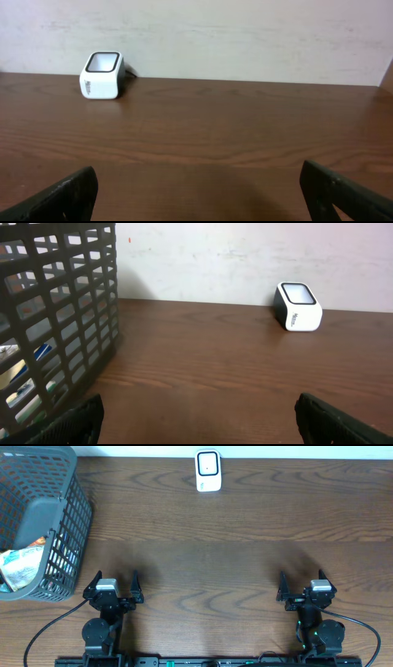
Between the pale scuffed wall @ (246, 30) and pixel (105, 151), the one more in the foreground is pixel (105, 151).
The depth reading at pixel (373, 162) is thirty-three centimetres.
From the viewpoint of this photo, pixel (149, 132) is thirty-nine centimetres away.
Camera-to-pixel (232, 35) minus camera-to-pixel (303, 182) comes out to forty-five centimetres.
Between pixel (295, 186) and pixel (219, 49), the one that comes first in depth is pixel (295, 186).
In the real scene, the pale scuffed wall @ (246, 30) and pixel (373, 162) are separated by forty centimetres, point to point.
